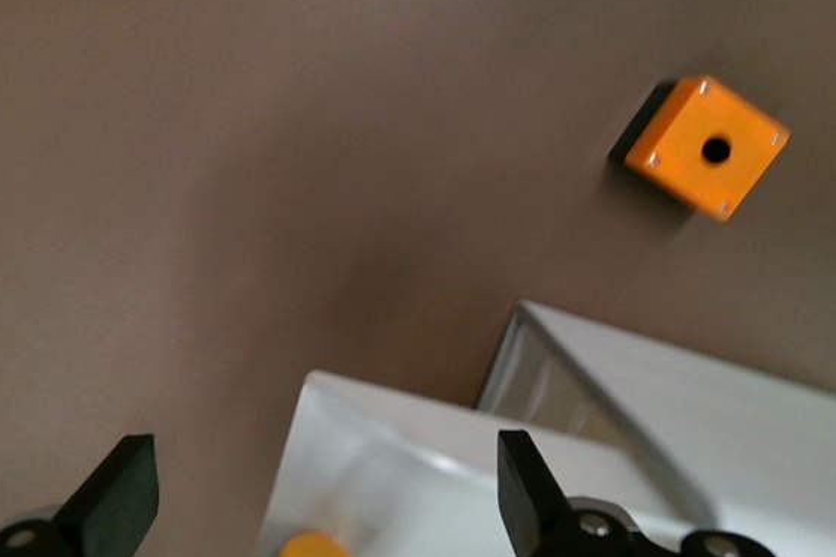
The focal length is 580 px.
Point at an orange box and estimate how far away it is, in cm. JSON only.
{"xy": [707, 145], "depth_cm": 41.3}
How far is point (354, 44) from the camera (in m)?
0.452
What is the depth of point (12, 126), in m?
0.464
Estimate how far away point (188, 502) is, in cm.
53.9
